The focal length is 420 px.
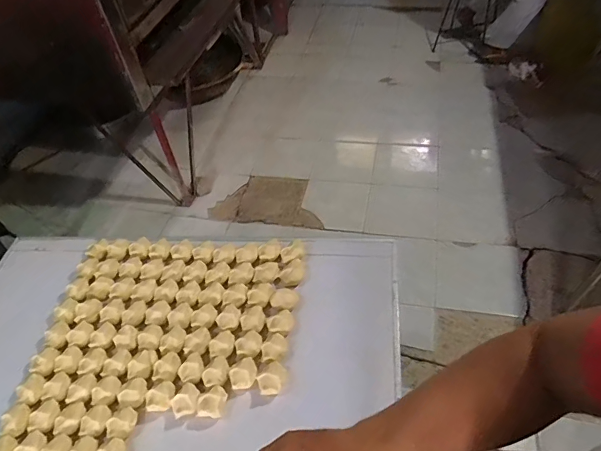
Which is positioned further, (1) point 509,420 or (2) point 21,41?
(2) point 21,41

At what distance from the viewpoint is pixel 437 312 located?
5.057 feet

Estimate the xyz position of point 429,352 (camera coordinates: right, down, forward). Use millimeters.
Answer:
(456, 447, 1492)

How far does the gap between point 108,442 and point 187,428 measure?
107 millimetres

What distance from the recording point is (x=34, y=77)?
7.135ft

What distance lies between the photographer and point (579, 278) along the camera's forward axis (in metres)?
1.556

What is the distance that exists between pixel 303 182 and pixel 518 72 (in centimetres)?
146.7

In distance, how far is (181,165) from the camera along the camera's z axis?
211.6 cm

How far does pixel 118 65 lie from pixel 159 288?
1068 mm

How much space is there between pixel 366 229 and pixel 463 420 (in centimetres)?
150.2

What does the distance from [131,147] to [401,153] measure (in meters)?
1.453

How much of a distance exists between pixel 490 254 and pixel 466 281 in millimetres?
140

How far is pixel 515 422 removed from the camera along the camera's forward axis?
40.2 centimetres

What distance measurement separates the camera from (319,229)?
75.78 inches

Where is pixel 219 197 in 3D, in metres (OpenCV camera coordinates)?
(-0.402, -0.138, 2.105)

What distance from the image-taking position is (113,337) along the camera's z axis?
2.300 feet

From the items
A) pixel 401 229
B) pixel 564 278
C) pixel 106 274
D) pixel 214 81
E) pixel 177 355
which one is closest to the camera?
pixel 177 355

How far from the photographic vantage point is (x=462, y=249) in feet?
5.472

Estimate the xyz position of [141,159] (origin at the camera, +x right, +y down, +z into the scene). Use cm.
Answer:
(-85.9, -35.5, 228.9)

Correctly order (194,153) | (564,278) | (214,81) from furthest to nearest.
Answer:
1. (214,81)
2. (194,153)
3. (564,278)

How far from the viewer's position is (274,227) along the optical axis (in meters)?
1.905

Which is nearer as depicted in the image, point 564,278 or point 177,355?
point 177,355

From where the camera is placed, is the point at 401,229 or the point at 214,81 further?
the point at 214,81
